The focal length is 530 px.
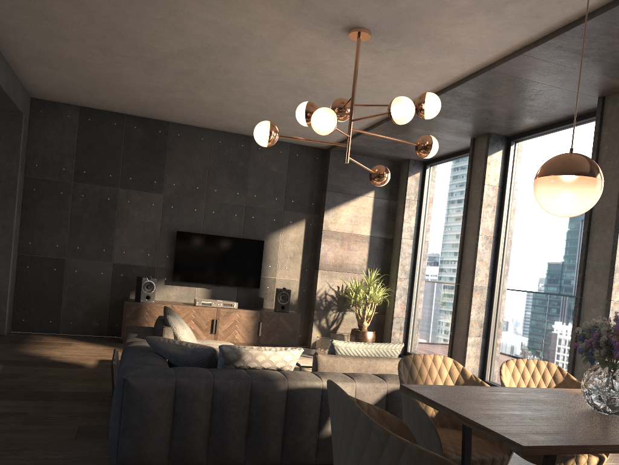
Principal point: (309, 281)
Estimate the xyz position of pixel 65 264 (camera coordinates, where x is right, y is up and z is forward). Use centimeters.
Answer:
(-326, 23, 714)

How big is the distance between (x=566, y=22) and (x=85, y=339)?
6286 millimetres

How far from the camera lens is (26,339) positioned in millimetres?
6540

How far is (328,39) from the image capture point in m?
4.26

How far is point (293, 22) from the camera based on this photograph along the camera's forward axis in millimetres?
4029

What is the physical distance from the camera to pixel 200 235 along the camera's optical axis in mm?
7592

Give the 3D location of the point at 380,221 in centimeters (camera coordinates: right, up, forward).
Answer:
(111, 94, 834)

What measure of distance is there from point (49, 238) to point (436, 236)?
17.4ft

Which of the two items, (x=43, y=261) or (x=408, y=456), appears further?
(x=43, y=261)

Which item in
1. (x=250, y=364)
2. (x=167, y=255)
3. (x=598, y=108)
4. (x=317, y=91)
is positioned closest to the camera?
(x=250, y=364)

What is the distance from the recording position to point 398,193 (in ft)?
27.6

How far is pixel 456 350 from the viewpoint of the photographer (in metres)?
6.58

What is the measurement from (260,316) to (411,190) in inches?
118

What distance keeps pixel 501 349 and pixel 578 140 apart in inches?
94.5

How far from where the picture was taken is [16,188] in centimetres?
665

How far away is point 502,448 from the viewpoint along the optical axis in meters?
2.55

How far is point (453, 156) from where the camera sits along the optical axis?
24.3 ft

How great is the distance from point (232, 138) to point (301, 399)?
554cm

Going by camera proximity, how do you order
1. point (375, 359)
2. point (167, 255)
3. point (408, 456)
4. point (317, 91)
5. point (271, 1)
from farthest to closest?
point (167, 255), point (317, 91), point (271, 1), point (375, 359), point (408, 456)

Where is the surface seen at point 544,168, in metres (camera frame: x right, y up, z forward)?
(0.87, 0.42, 1.98)

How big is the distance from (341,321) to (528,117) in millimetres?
3957

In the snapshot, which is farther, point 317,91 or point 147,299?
point 147,299
